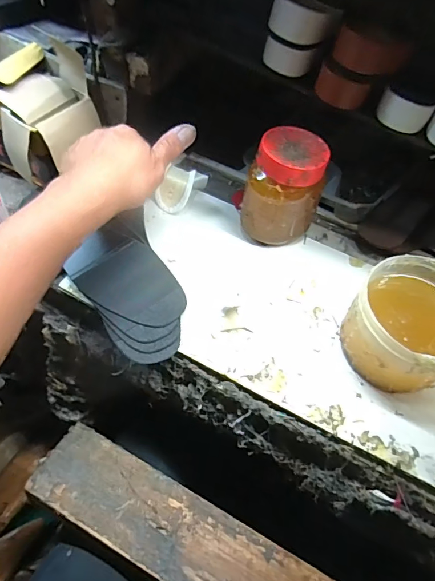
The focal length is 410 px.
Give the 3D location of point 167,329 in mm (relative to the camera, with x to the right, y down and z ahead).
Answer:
(-48, 37, 396)

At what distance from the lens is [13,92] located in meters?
0.451

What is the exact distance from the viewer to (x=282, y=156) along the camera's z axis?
1.284ft

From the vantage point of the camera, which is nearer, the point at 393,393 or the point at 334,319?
the point at 393,393

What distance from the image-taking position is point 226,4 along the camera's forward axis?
1.787 feet

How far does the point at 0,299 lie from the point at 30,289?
0.026 meters

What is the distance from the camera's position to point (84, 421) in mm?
540

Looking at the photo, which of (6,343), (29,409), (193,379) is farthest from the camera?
(29,409)

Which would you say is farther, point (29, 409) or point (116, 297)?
point (29, 409)

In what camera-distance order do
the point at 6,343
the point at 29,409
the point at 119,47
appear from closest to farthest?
1. the point at 6,343
2. the point at 119,47
3. the point at 29,409

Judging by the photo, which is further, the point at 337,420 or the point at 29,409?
the point at 29,409

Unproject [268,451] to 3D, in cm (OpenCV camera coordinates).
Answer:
(4.9, 15.4, 39.6)

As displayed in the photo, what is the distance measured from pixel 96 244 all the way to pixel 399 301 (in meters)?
0.313

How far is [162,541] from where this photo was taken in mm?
426

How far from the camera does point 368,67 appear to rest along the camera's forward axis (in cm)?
41.1

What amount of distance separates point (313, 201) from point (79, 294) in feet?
0.855

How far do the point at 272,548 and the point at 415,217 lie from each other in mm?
407

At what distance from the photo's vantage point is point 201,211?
1.638ft

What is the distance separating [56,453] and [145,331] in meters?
0.196

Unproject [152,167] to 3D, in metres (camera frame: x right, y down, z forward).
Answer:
(-0.062, -0.116, 0.390)

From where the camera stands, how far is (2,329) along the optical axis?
11.90 inches

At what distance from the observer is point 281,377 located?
0.384 m

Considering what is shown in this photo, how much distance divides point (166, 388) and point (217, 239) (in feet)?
0.577
